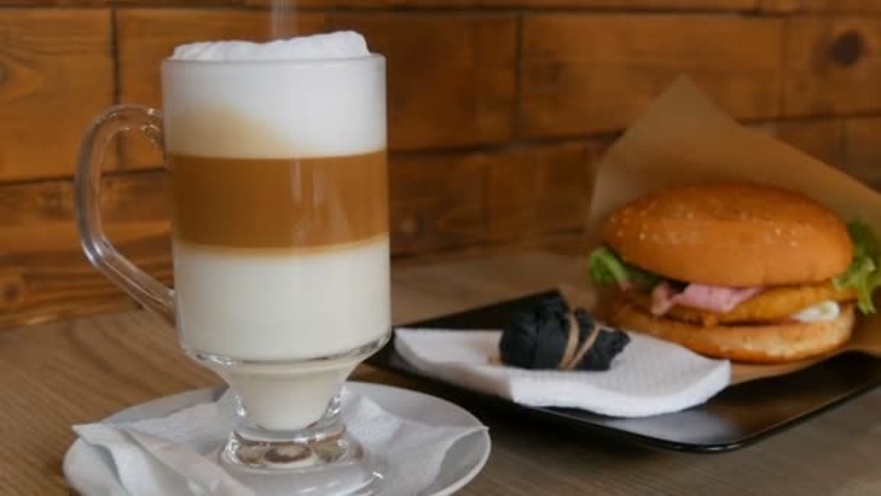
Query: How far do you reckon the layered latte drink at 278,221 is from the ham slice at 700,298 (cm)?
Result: 27.1 cm.
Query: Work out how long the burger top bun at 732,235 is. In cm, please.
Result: 11.5 cm.
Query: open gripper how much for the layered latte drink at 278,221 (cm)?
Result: 7.2 cm.
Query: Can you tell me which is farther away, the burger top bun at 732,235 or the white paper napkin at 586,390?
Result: The burger top bun.
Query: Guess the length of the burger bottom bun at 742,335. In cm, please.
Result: 10.9 cm.
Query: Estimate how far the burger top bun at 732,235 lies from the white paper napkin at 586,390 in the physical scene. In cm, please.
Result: 17.0 cm.
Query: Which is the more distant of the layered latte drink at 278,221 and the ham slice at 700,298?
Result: The ham slice.
